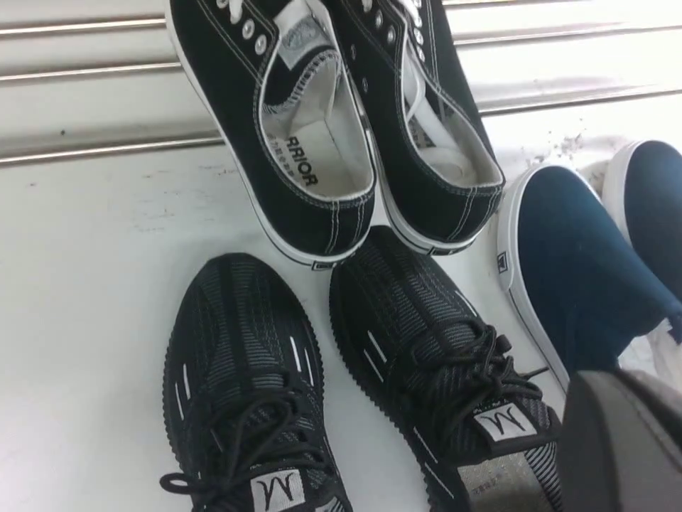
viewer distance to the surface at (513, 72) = 60 cm
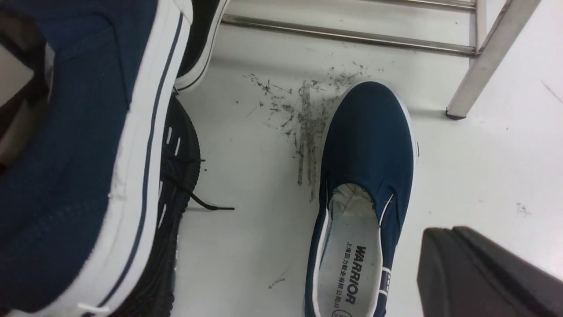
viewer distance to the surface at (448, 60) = 48 cm
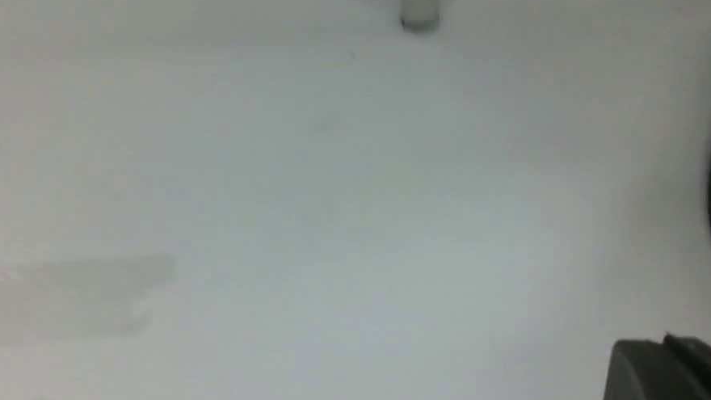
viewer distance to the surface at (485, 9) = 43 cm
